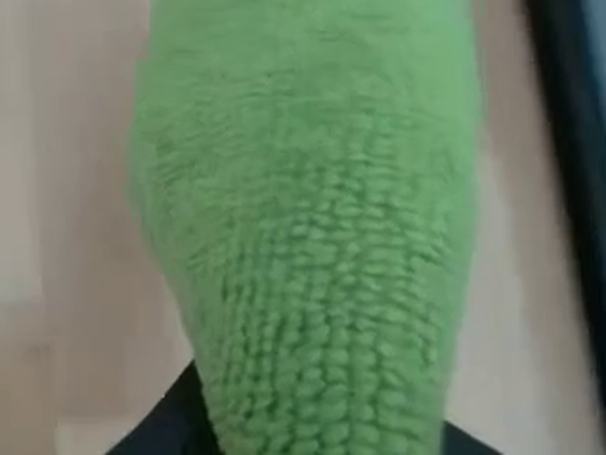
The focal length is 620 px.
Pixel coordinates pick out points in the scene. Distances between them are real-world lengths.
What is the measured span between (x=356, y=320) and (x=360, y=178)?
1.9 cm

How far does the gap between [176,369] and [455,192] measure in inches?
6.71

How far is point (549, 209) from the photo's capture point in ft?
1.083

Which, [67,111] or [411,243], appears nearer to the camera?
[411,243]

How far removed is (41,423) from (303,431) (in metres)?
0.179

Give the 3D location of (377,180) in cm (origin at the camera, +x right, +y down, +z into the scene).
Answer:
(0.9, -0.6, 8.0)

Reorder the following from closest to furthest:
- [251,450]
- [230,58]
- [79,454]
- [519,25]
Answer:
[251,450]
[230,58]
[79,454]
[519,25]

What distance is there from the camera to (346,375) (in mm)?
64

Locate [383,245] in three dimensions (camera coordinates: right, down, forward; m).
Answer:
(0.009, 0.002, 0.075)

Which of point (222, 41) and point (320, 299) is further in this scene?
point (222, 41)

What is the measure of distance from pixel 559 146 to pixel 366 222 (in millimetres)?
293

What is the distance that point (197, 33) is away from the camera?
0.099 meters

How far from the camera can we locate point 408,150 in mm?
83

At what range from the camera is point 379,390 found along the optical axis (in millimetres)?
64

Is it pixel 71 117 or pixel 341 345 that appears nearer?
pixel 341 345

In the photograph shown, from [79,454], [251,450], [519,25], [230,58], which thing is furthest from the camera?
[519,25]

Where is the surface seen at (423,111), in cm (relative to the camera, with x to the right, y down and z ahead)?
(1.6, -1.5, 8.7)

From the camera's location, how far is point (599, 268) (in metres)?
0.321

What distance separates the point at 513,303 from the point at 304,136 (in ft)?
0.822

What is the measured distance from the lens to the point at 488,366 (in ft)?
0.968

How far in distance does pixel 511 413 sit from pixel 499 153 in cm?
12.3

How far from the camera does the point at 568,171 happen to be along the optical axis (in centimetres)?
33.9

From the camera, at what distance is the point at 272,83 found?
88mm
